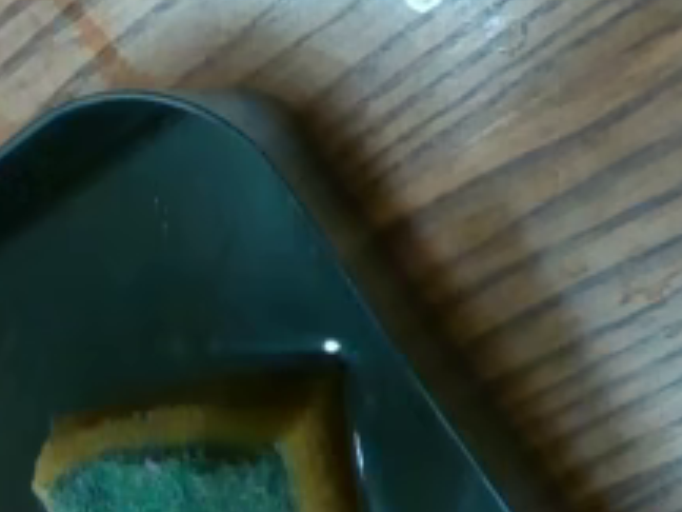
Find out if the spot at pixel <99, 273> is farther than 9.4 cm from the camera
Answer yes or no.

Yes

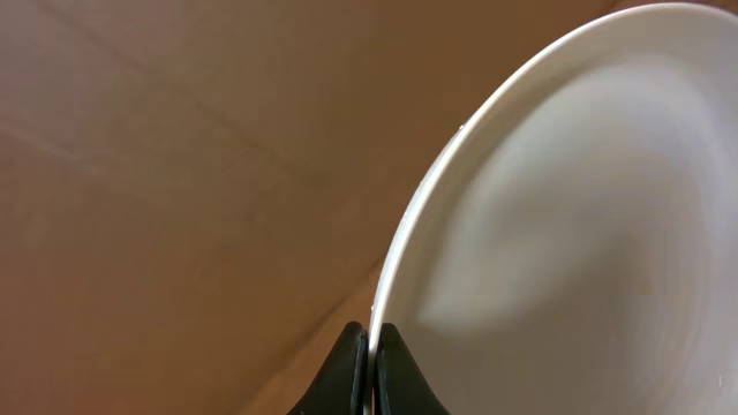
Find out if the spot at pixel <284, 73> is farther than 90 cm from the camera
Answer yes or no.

No

